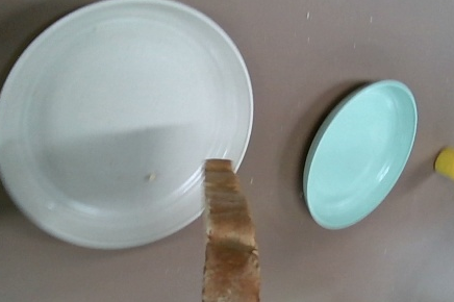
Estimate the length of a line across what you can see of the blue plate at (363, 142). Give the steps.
True size ≈ 20.1 cm
Edge pixels: (319, 223), (399, 82)
Apparent size = sqrt((399 - 319)^2 + (223 - 82)^2) = 162 px
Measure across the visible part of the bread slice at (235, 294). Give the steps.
True size ≈ 1.6 cm
Edge pixels: (203, 294), (258, 294)
Apparent size = 258 - 203 = 55 px
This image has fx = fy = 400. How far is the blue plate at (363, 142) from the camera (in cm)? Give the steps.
Depth = focal length * true size / apparent size = 400 * 20.1 / 162 = 49.6 cm
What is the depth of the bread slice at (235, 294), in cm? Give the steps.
Depth = focal length * true size / apparent size = 400 * 1.6 / 55 = 11.6 cm
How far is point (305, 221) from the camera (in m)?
0.543
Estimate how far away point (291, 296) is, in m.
0.610
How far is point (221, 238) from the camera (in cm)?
13.4
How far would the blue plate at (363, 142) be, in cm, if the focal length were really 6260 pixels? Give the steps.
Depth = focal length * true size / apparent size = 6260 * 20.1 / 162 = 776.7 cm
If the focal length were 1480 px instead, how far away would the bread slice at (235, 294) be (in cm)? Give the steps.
Depth = focal length * true size / apparent size = 1480 * 1.6 / 55 = 43.1 cm
